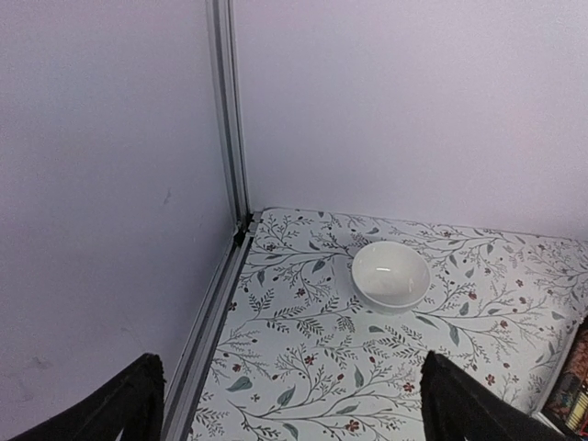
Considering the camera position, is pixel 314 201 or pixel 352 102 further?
pixel 314 201

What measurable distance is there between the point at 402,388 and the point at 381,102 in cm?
41.7

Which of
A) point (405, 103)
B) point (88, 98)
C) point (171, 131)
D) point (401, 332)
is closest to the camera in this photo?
point (88, 98)

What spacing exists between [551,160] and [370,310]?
1.463ft

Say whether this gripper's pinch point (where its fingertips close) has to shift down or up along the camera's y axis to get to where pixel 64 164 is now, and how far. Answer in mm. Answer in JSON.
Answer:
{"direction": "up", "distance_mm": 92}

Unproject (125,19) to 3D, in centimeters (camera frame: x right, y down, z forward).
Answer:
(-15.6, -18.5, 22.6)

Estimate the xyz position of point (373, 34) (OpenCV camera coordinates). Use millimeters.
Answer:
(119, -263, 390)

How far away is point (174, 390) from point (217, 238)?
27.3 centimetres

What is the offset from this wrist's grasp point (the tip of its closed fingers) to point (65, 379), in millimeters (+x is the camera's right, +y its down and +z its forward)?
(-197, 91, 104)

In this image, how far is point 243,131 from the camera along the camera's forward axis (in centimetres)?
53.0

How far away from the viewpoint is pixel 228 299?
1.520ft

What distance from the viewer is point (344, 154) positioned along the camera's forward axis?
0.529 meters

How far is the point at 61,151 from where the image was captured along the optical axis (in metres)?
0.193

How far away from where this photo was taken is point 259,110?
1.641 feet

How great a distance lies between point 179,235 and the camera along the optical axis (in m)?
0.409

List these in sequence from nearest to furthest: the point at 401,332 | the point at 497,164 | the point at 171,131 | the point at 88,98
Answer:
the point at 88,98 → the point at 171,131 → the point at 401,332 → the point at 497,164

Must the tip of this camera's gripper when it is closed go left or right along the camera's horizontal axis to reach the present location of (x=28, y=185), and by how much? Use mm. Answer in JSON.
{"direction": "left", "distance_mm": 184}

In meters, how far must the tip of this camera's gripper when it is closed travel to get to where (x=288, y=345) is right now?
0.335

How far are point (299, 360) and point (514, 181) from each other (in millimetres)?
498

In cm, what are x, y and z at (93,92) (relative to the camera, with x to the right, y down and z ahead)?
(-16.8, -10.5, 21.5)

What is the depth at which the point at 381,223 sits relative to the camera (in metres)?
0.588

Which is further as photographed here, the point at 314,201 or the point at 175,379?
the point at 314,201

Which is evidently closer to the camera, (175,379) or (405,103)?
(175,379)

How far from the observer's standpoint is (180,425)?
31.3cm

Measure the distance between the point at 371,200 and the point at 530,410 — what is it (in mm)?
456

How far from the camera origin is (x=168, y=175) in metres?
0.364

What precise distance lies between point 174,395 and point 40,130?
35.1 cm
